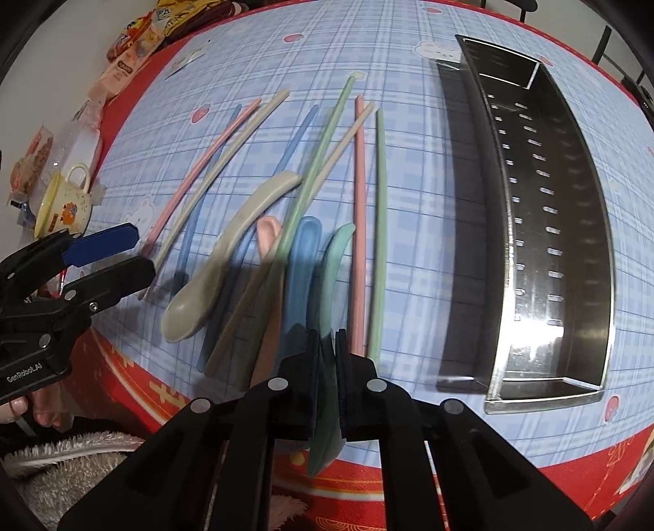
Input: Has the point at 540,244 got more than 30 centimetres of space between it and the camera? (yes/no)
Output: no
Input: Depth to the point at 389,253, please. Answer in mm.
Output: I'd estimate 147 millimetres.
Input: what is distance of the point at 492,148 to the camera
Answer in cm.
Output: 10.8 centimetres.
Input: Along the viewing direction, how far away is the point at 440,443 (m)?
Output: About 0.057 metres from the camera.
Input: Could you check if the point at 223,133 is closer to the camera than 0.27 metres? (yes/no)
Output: yes
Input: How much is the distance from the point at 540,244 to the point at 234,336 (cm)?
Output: 21.9 centimetres
